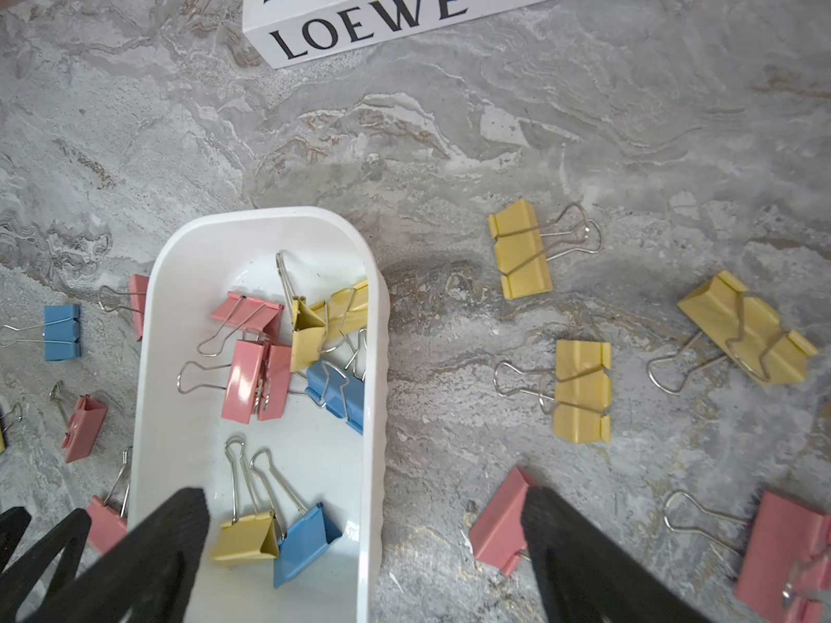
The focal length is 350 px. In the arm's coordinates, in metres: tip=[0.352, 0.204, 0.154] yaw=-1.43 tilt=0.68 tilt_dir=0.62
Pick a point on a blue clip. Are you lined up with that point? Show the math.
Blue clip: at (344, 401)
Going straight down, the gripper lands at: (444, 418)
Gap right in the image ≈ -0.062 m
Gap up in the image ≈ 0.010 m
Image right, in the arm's axes = (cos(yaw), sin(yaw)) = (cos(-1.43), sin(-1.43)) = (0.140, -0.990)
Image up, in the arm's axes = (-sin(yaw), cos(yaw)) = (0.990, 0.140)
Move = gap right × image right + gap up × image up = -0.062 × (0.140, -0.990) + 0.010 × (0.990, 0.140) = (0.001, 0.063) m
Goal = tip + move = (0.352, 0.204) + (0.001, 0.063) = (0.353, 0.267) m
Distance to move = √(0.001² + 0.063²) = 0.063 m
Lined up (within 0.02 m)? 0.063 ≥ 0.02, so no
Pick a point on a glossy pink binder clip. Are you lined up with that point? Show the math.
Glossy pink binder clip: at (496, 533)
Going straight down, the gripper lands at: (444, 418)
Gap right in the image ≈ 0.030 m
Gap up in the image ≈ -0.055 m
Image right, in the arm's axes = (cos(yaw), sin(yaw)) = (cos(-1.43), sin(-1.43)) = (0.140, -0.990)
Image up, in the arm's axes = (-sin(yaw), cos(yaw)) = (0.990, 0.140)
Move = gap right × image right + gap up × image up = 0.030 × (0.140, -0.990) + (-0.055) × (0.990, 0.140) = (-0.050, -0.037) m
Goal = tip + move = (0.352, 0.204) + (-0.050, -0.037) = (0.302, 0.167) m
Distance to move = √((-0.050)² + (-0.037)²) = 0.062 m
Lined up (within 0.02 m)? 0.062 ≥ 0.02, so no
